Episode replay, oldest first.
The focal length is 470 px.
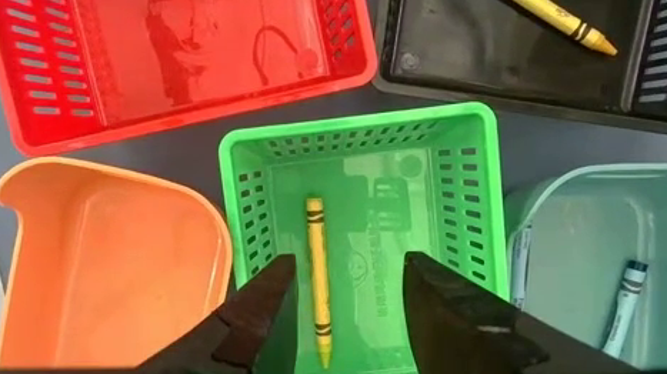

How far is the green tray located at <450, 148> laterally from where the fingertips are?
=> 5.8 centimeters right
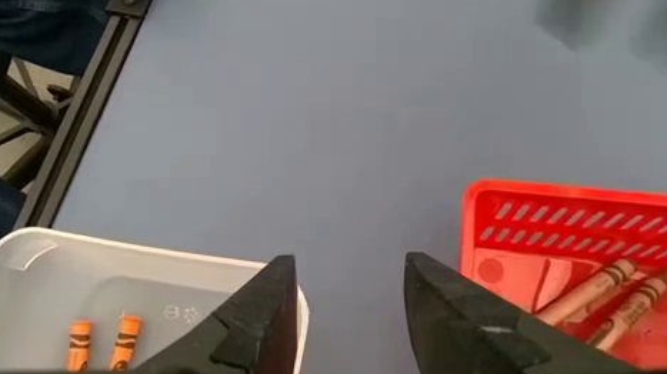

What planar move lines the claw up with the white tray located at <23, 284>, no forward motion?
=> 12.6 centimeters left and 4.2 centimeters down
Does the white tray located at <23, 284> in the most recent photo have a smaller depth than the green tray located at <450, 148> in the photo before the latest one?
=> yep
